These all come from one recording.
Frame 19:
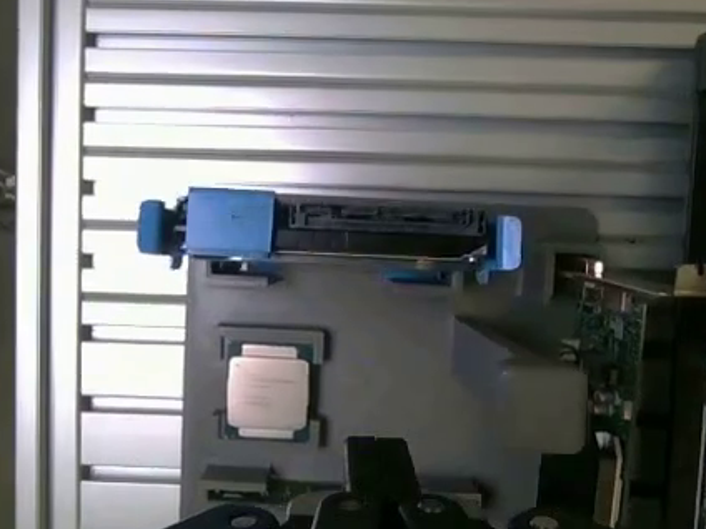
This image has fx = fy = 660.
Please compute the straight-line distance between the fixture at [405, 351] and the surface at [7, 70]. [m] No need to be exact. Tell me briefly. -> Roughly 1.08m in a straight line.
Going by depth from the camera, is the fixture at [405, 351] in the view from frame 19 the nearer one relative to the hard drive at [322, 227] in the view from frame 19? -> No.
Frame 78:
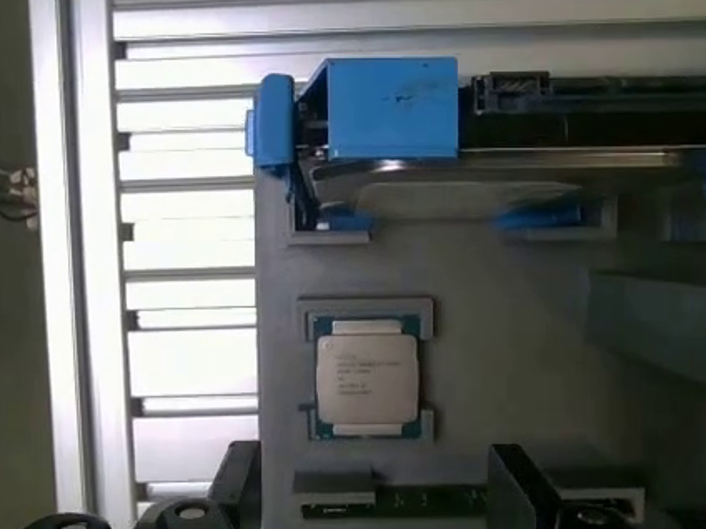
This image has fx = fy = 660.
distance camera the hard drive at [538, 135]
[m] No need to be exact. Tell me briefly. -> That's 0.14m.
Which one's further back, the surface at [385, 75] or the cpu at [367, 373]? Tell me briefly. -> That would be the cpu at [367, 373].
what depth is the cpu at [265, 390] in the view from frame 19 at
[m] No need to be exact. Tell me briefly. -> Depth: 0.34m.
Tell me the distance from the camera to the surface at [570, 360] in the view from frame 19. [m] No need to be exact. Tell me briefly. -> 0.32m, roughly.
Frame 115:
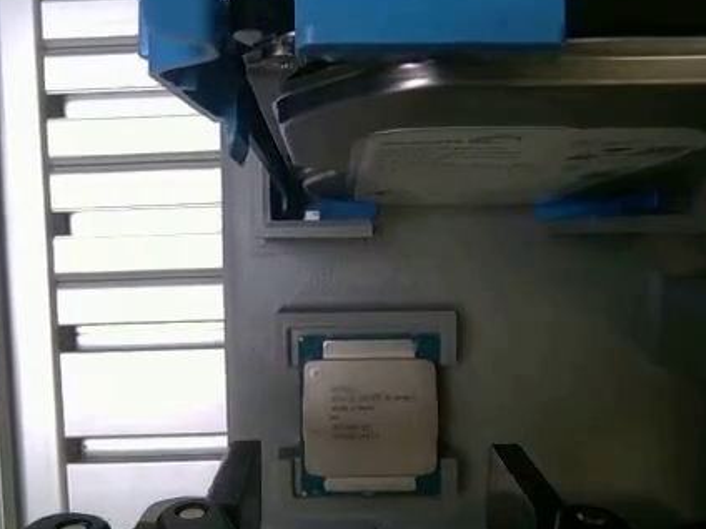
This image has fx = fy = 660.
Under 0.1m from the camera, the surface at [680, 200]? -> No.
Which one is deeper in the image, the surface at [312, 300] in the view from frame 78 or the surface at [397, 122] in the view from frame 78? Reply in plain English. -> The surface at [312, 300] in the view from frame 78, I'd say.
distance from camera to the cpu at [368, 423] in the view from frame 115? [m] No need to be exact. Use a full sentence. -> The cpu at [368, 423] in the view from frame 115 sits about 0.21m away.
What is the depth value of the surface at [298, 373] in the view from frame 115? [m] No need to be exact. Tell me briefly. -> I'd estimate 0.21m.
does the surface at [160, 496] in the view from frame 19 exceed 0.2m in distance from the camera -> Yes.
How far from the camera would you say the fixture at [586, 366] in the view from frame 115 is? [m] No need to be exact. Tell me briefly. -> I'd say 0.22m.
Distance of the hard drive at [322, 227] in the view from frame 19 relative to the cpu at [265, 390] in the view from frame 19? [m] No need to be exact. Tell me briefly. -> I get 0.16m.
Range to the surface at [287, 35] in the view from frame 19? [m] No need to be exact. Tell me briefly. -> Estimated at 0.35m.
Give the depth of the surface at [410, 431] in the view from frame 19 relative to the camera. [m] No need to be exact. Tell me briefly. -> 0.35m, roughly.
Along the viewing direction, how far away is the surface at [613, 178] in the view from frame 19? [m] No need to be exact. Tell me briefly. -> The depth is 0.36m.
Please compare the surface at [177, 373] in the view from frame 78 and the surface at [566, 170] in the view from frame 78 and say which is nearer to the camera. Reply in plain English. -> The surface at [566, 170] in the view from frame 78, I think.
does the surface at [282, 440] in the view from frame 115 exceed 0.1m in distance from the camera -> Yes.
